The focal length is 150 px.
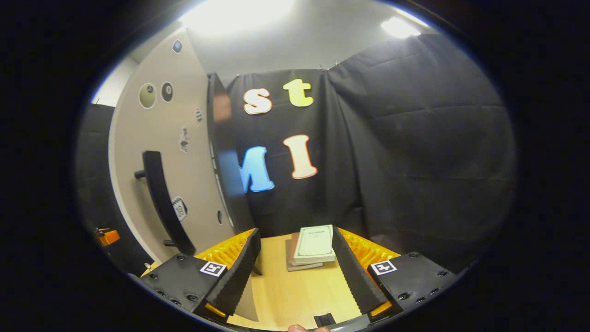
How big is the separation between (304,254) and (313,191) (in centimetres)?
50.2

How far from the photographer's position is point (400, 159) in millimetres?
611

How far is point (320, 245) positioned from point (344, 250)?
0.531 meters

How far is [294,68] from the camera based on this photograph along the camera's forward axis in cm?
97.9

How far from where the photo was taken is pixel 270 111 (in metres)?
0.911

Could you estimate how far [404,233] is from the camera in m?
0.568

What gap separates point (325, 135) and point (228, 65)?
3.528 ft

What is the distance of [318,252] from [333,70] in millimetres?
1400

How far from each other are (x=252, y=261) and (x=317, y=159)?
2.929 feet

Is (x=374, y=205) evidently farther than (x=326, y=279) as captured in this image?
Yes

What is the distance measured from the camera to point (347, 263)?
3.47 inches

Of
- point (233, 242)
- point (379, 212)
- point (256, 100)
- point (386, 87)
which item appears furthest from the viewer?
point (256, 100)

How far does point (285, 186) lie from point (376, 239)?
71.3 cm

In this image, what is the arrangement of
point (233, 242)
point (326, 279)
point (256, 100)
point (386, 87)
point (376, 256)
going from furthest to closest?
point (256, 100), point (386, 87), point (326, 279), point (233, 242), point (376, 256)

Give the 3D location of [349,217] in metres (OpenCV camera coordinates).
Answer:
(0.364, 0.365, 0.899)

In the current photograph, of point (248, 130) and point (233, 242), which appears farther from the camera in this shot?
point (248, 130)

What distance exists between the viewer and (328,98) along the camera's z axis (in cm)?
94.6

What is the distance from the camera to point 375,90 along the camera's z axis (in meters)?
0.651

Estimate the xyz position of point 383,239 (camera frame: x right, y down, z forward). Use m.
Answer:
(0.538, 0.484, 0.694)

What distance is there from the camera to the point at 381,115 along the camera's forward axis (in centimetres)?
67.2

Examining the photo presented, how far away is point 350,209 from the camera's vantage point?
90.2 centimetres

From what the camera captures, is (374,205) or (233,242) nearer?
(233,242)

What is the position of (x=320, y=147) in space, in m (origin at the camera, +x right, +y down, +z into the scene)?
(0.164, -0.168, 0.965)
